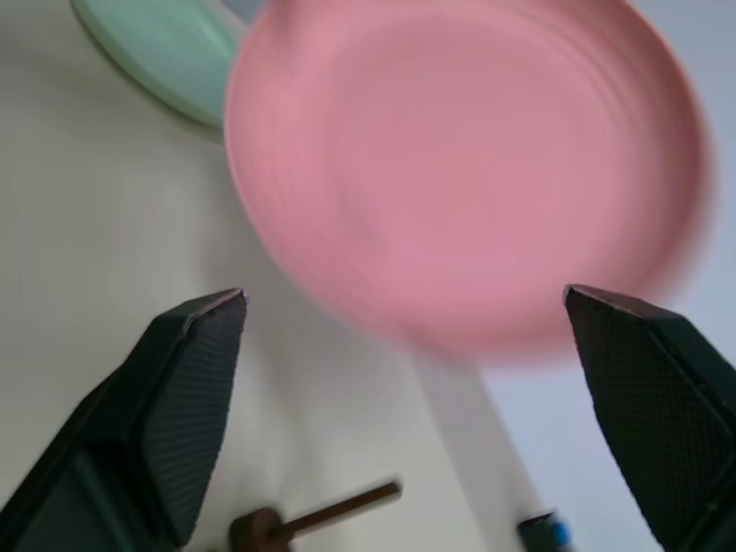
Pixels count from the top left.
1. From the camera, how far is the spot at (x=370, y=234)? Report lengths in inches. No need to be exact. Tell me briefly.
8 in, roughly.
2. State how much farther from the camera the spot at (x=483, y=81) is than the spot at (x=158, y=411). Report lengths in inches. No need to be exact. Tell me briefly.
Looks like 7 in.
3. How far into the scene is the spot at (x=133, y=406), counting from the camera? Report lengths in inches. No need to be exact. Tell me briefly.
2 in, roughly.
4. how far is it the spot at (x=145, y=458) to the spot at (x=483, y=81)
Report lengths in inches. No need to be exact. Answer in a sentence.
That's roughly 9 in.
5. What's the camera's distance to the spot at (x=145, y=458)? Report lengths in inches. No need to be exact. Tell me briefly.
Estimated at 2 in.
